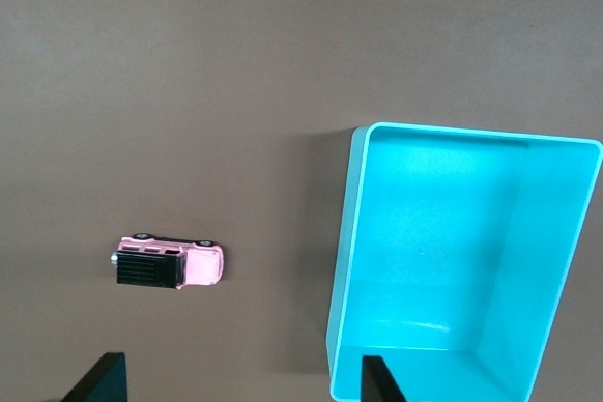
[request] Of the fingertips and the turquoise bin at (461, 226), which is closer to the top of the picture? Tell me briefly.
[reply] The turquoise bin at (461, 226) is nearer the top of the picture than the fingertips.
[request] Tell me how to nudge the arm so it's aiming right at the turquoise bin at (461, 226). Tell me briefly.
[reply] Move the gripper 258 mm to the right and 8 mm up.
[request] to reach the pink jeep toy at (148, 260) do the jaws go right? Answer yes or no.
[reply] No
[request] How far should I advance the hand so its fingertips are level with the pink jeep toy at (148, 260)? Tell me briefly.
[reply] Approximately 293 mm.
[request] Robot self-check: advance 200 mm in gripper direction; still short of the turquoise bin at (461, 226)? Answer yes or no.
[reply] Yes
